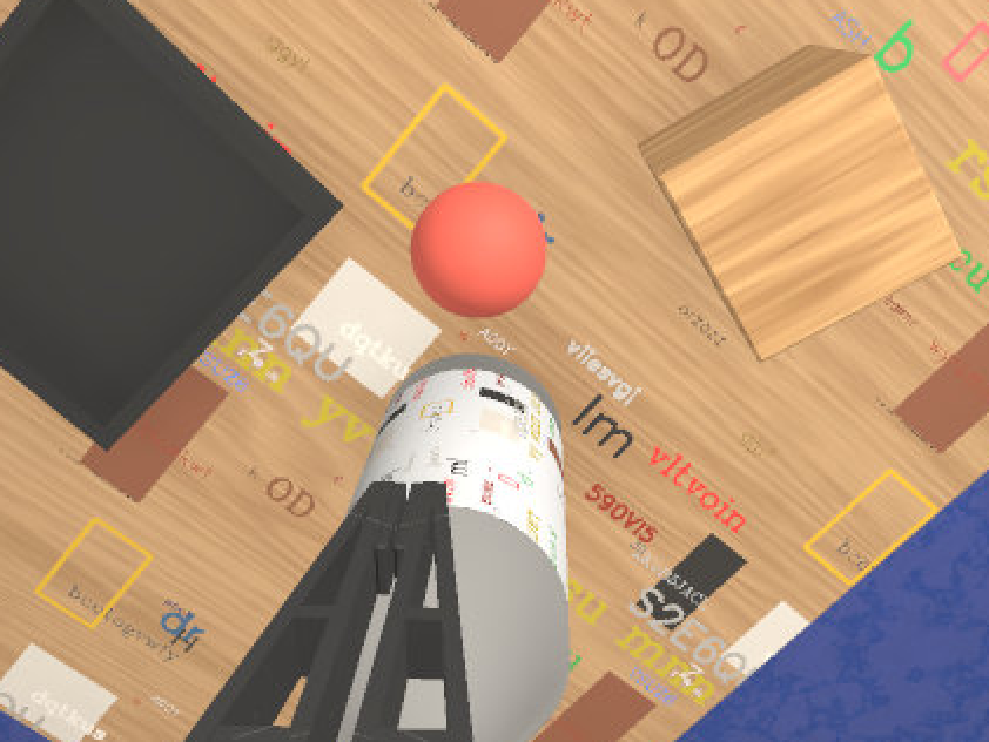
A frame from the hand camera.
What distance is the bottle from the camera at in inches? Number only. Answer: 8.4
Should the gripper go up or down in the onboard camera view so it's aimed squarely at the bottle? Answer: down
How big is the gap between the gripper tips and the tray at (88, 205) in inches? Number only. Answer: 9.1
Relative to the gripper, is the cube at (802, 196) on the left? True or false? Answer: false
what's the side-to-side gap from the fingers to the bottle
Report lengths in inches. Number only. Count right as positive. Answer: 0.3
How far away is the ball from the hand's fingertips in inches? Number only. Answer: 5.9
The cube at (802, 196): how far above or below the gripper axis, as the wrist camera sees it in inches? Number only. Count up as positive. Answer: 0.6
